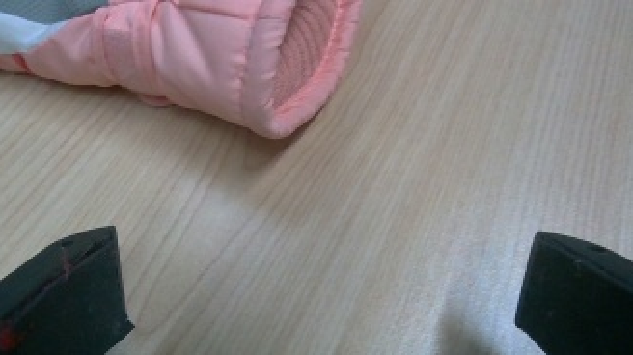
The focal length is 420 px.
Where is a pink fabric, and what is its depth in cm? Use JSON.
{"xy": [238, 58], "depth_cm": 11.2}
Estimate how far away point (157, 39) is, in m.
0.12
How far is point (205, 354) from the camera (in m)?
0.11
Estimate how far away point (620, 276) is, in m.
0.07
